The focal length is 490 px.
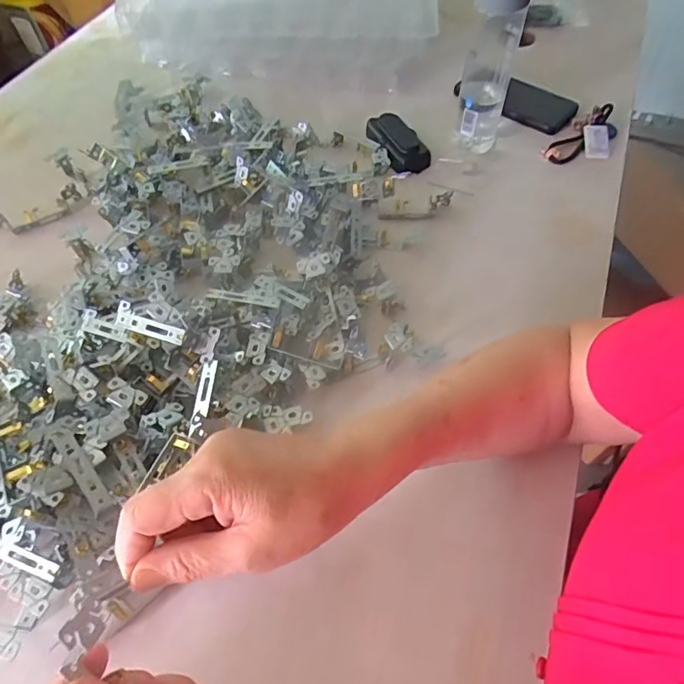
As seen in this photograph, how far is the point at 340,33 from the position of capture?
0.789 metres

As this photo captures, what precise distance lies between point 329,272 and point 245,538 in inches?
12.74

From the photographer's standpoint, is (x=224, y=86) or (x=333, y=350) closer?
(x=333, y=350)

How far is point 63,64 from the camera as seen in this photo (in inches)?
34.88

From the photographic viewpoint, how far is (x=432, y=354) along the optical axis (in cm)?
45.8

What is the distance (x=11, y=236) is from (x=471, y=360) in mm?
548

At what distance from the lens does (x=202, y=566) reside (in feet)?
0.813

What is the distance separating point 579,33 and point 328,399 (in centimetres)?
81.6

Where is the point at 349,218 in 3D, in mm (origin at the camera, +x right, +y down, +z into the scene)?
(10, -136, 556)

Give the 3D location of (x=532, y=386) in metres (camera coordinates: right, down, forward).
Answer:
(0.138, 0.033, 0.350)

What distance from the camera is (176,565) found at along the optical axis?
0.251 m

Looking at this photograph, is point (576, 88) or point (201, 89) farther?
point (576, 88)

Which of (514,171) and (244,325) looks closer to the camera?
(244,325)

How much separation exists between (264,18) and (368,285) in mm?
480

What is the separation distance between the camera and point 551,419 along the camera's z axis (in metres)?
0.371

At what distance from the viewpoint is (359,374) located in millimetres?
477

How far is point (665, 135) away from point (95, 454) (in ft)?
7.893

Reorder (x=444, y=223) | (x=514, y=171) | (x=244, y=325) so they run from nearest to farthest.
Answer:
1. (x=244, y=325)
2. (x=444, y=223)
3. (x=514, y=171)

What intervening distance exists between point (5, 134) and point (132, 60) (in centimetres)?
24.4

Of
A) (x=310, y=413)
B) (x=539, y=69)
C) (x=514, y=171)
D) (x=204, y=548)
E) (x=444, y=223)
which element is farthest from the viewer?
(x=539, y=69)

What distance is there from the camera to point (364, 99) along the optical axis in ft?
2.501

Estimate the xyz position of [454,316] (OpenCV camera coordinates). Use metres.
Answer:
(0.121, -0.025, 0.521)

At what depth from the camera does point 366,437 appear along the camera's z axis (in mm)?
290
